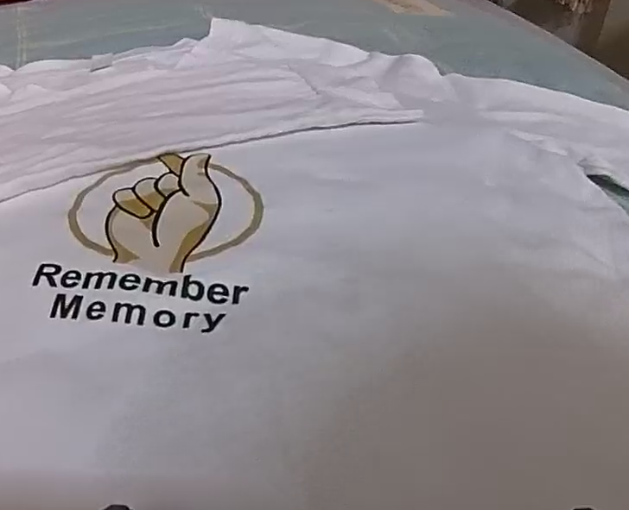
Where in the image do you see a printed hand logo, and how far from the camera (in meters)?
(168, 215), 0.249 meters

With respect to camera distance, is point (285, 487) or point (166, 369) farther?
point (166, 369)

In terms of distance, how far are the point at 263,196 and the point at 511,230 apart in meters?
0.109

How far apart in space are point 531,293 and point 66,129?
231 millimetres

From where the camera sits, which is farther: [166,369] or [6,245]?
[6,245]

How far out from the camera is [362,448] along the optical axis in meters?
0.171

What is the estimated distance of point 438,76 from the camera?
441 mm

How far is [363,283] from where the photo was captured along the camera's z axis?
23.0cm

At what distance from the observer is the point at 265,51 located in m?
0.426

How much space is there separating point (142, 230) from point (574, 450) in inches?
6.70

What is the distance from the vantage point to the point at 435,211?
28.0 cm

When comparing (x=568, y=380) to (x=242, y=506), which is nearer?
(x=242, y=506)

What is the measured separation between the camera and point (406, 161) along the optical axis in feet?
1.029

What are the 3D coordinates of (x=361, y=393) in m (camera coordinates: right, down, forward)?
(0.014, 0.041, 0.188)

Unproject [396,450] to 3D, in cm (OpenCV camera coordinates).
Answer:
(2.3, 5.4, 17.2)

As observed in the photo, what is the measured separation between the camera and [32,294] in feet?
0.672

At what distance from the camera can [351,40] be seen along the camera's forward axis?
1.686 ft

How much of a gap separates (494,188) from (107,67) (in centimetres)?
24.7
